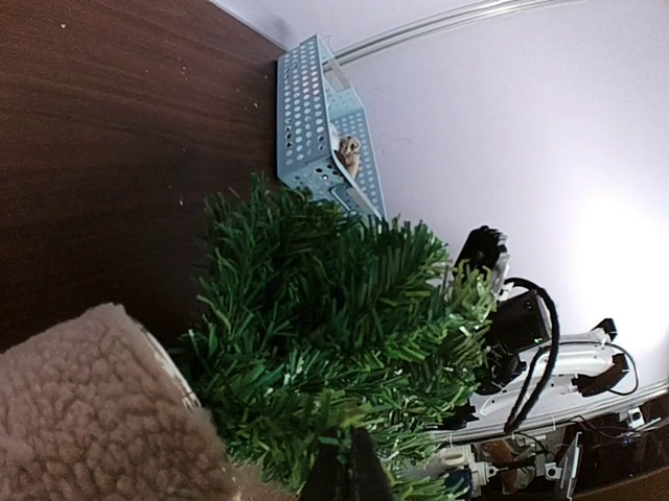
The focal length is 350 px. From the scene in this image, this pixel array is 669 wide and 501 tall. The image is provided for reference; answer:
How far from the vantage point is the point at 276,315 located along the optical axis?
0.474 ft

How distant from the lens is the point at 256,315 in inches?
5.59

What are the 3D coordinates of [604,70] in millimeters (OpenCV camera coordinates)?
(606, -444, 577)

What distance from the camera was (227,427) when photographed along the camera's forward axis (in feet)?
0.392

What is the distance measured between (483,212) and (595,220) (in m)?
0.279

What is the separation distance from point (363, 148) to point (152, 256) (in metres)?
0.485

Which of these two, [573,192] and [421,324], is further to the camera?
[573,192]

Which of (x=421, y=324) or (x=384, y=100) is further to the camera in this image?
(x=384, y=100)

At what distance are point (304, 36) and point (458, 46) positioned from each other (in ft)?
1.138

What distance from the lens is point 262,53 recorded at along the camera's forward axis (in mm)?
481

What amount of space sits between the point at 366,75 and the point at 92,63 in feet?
2.190

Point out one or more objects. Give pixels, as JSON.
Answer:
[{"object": "needles", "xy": [335, 314]}, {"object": "fuzzy pot", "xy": [95, 419]}]

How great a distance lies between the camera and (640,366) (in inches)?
27.29

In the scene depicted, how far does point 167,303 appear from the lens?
22.9cm

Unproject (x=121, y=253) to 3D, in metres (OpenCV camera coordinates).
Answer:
(-0.146, -0.006, 0.200)

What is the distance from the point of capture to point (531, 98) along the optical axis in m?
0.651

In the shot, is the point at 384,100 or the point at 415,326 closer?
the point at 415,326

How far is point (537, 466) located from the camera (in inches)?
31.72
